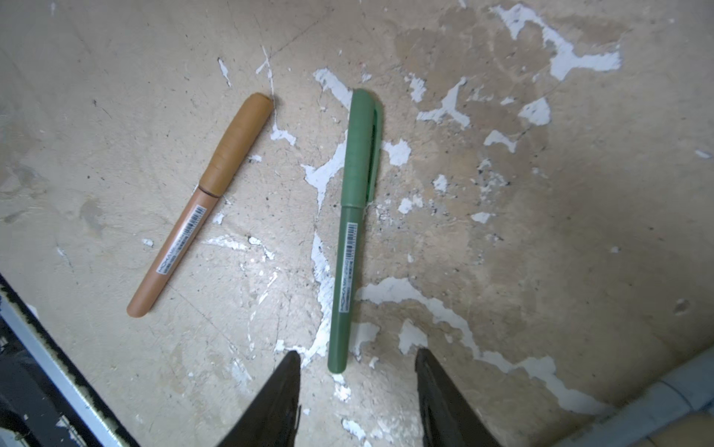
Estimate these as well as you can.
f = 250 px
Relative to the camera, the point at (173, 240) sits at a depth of 13.9 cm.
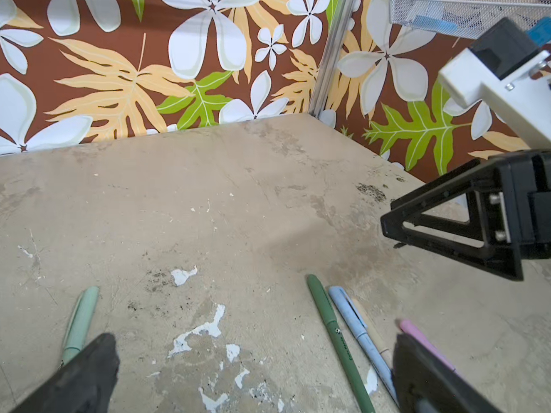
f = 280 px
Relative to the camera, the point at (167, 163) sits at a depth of 47.8 cm.
